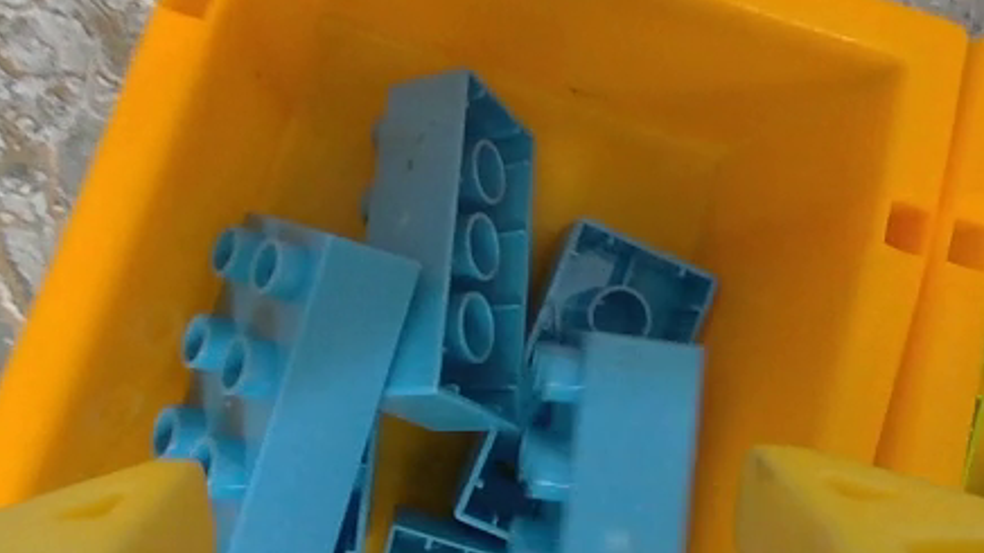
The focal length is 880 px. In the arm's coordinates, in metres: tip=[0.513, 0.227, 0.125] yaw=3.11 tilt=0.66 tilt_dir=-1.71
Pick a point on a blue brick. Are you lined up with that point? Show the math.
Blue brick: pixel (292, 362)
Spot straight below the gripper: (441, 434)
Error right in the picture ≈ -0.024 m
Error up in the picture ≈ 0.013 m
Picture right, in the arm's axes = (cos(yaw), sin(yaw)) = (cos(3.11), sin(3.11)) = (-1.000, 0.032)
Picture up, in the arm's axes = (-sin(yaw), cos(yaw)) = (-0.032, -1.000)
Move = error right × picture right + error up × picture up = -0.024 × (-1.000, 0.032) + 0.013 × (-0.032, -1.000) = (0.024, -0.014) m
New position = tip + move = (0.513, 0.227) + (0.024, -0.014) = (0.537, 0.213) m
Distance to move = √(0.024² + (-0.014)²) = 0.028 m
Lined up (within 0.02 m)? 0.028 ≥ 0.02, so no
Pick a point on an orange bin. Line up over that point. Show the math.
Orange bin: pixel (743, 113)
Spot straight below the gripper: (441, 434)
Error right in the picture ≈ 0.058 m
Error up in the picture ≈ 0.058 m
Picture right, in the arm's axes = (cos(yaw), sin(yaw)) = (cos(3.11), sin(3.11)) = (-1.000, 0.032)
Picture up, in the arm's axes = (-sin(yaw), cos(yaw)) = (-0.032, -1.000)
Move = error right × picture right + error up × picture up = 0.058 × (-1.000, 0.032) + 0.058 × (-0.032, -1.000) = (-0.060, -0.056) m
New position = tip + move = (0.513, 0.227) + (-0.060, -0.056) = (0.453, 0.171) m
Distance to move = √((-0.060)² + (-0.056)²) = 0.082 m
Lined up before moving (within 0.02 m)? 0.082 ≥ 0.02, so no
